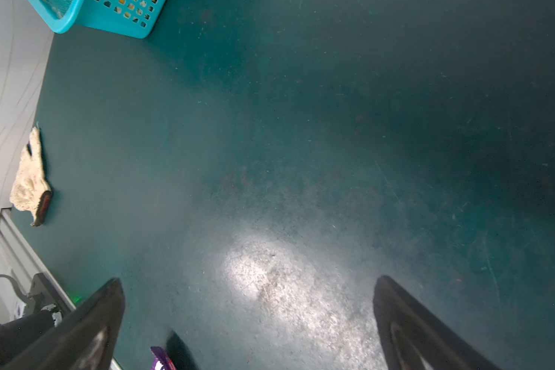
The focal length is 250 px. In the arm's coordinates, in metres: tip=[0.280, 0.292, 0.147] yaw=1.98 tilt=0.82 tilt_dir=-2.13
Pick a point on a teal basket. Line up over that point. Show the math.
Teal basket: at (116, 2)
Where the gripper would land: (328, 240)
Offset right in the picture ≈ -0.203 m
Offset up in the picture ≈ 0.240 m
Picture right, in the arm's axes = (cos(yaw), sin(yaw)) = (cos(1.98), sin(1.98)) = (-0.398, 0.917)
Picture up, in the arm's axes = (-sin(yaw), cos(yaw)) = (-0.917, -0.398)
Move = offset right · picture right + offset up · picture up = -0.203 · (-0.398, 0.917) + 0.240 · (-0.917, -0.398) = (-0.139, -0.282) m
Goal = tip + move = (0.280, 0.292) + (-0.139, -0.282) = (0.141, 0.010) m
Distance to move = √((-0.139)² + (-0.282)²) = 0.314 m
Lined up already (within 0.02 m)? 0.314 ≥ 0.02, so no
